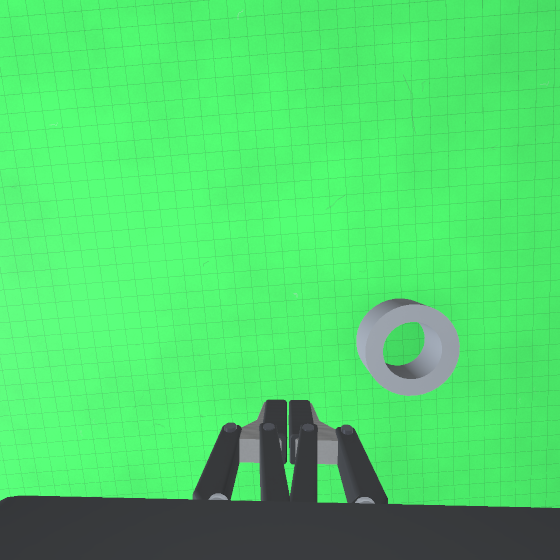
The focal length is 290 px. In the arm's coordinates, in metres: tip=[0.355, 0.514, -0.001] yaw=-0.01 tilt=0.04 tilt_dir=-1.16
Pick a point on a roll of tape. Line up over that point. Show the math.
Roll of tape: at (430, 357)
Going straight down, the gripper lands at: (286, 376)
Error right in the picture ≈ 0.082 m
Error up in the picture ≈ 0.018 m
Picture right, in the arm's axes = (cos(yaw), sin(yaw)) = (cos(-0.01), sin(-0.01)) = (1.000, -0.010)
Picture up, in the arm's axes = (-sin(yaw), cos(yaw)) = (0.010, 1.000)
Move = error right * picture right + error up * picture up = 0.082 * (1.000, -0.010) + 0.018 * (0.010, 1.000) = (0.082, 0.017) m
New position = tip + move = (0.355, 0.514) + (0.082, 0.017) = (0.437, 0.531) m
Distance to move = sqrt(0.082^2 + 0.017^2) = 0.084 m
Lined up before the move (within 0.02 m)? 0.084 >= 0.02, so no
